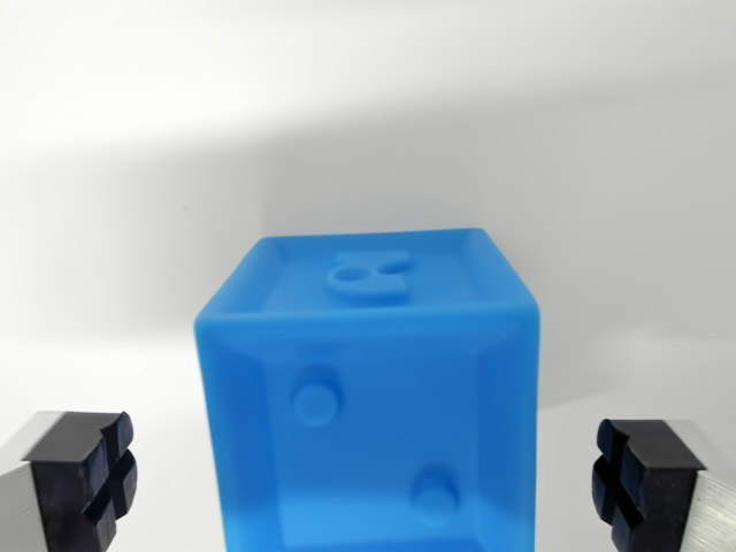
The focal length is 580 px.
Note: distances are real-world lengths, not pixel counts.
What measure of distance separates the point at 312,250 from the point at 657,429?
3.05 inches

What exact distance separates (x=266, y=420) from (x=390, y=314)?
0.028m

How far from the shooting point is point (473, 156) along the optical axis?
132 millimetres

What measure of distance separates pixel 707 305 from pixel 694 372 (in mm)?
18

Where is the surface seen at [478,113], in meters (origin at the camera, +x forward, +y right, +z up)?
(0.129, 0.023, 0.037)

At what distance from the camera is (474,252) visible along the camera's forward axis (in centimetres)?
12.3

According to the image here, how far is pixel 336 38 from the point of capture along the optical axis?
0.125m

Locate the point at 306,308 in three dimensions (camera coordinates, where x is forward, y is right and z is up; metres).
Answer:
(0.095, -0.011, -0.005)

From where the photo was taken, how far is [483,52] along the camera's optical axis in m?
0.126

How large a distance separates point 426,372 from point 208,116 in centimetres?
7.7

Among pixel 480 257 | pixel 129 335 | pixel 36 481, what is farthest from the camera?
pixel 129 335

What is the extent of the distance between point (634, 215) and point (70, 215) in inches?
5.16

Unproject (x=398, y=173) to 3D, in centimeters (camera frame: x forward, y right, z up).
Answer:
(13.3, 0.5, 2.4)

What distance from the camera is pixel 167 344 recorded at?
0.146m

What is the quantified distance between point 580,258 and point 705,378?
46mm

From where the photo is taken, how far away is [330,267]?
0.391 ft

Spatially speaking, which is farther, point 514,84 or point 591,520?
point 591,520

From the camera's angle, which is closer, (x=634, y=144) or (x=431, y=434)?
(x=431, y=434)

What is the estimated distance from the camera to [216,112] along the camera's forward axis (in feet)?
0.426

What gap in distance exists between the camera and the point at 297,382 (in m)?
0.095

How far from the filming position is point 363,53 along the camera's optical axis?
126 mm

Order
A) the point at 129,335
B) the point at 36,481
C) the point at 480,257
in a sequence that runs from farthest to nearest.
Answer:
1. the point at 129,335
2. the point at 480,257
3. the point at 36,481

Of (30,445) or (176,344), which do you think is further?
(176,344)
